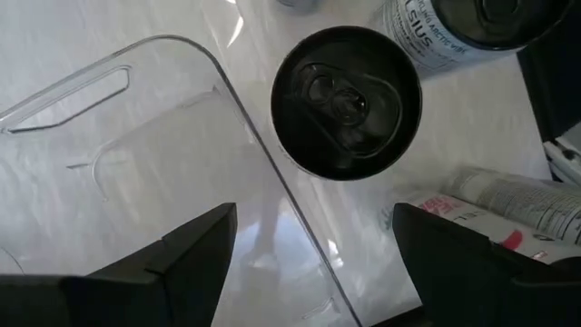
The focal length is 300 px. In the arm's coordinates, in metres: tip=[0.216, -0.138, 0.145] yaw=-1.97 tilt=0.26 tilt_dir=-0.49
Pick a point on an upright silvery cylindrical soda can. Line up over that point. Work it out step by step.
Upright silvery cylindrical soda can: pixel (346, 103)
Going straight down, the gripper lands at: (300, 172)
Offset right in the picture ~ 0.012 m
Offset up in the picture ~ 0.043 m
Picture right, in the arm's axes = (cos(yaw), sin(yaw)) = (cos(-1.97), sin(-1.97)) = (-0.389, -0.921)
Picture up, in the arm's axes = (-sin(yaw), cos(yaw)) = (0.921, -0.389)
Move = offset right * picture right + offset up * picture up = 0.012 * (-0.389, -0.921) + 0.043 * (0.921, -0.389) = (0.035, -0.028) m
New position = tip + move = (0.216, -0.138) + (0.035, -0.028) = (0.251, -0.166) m
Distance to move = sqrt(0.035**2 + (-0.028)**2) = 0.045 m
Lined up to begin with (within 0.02 m)? 0.045 >= 0.02, so no
